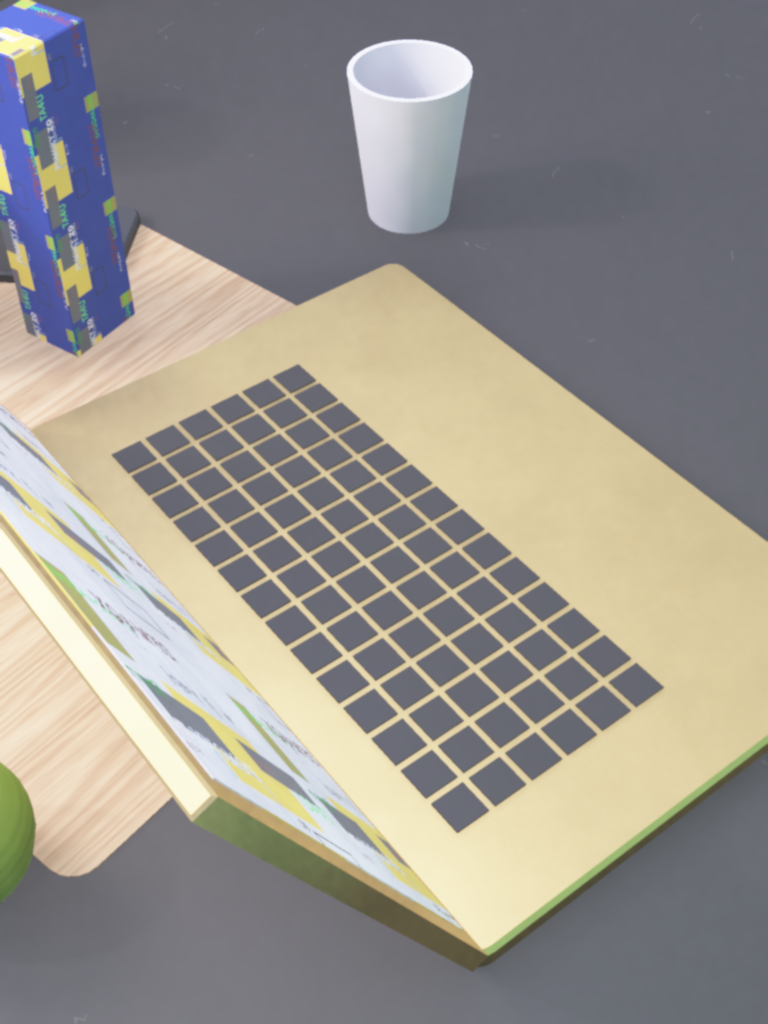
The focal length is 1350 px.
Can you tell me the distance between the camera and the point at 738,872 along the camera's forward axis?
0.513 meters

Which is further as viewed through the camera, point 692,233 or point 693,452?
point 692,233

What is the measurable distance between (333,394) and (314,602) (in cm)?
13.9

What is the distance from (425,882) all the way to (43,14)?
0.430 meters

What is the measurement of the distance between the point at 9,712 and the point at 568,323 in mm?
368

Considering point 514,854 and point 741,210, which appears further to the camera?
point 741,210

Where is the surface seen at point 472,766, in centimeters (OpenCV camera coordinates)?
(3.5, 10.0, 53.1)

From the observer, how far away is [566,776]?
1.734ft

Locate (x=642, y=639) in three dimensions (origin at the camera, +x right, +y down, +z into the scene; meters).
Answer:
(0.110, 0.054, 0.576)

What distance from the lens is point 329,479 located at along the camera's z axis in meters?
0.644

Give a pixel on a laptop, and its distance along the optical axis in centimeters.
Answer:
[395,610], 58.6 centimeters

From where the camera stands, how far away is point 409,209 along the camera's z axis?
0.793 metres

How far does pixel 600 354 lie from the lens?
0.728 metres

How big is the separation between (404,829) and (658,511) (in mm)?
206

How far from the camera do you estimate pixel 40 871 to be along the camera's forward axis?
51.5 centimetres

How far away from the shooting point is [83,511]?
556 mm

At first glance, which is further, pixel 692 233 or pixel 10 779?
pixel 692 233

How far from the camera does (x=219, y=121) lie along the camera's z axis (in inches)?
35.37
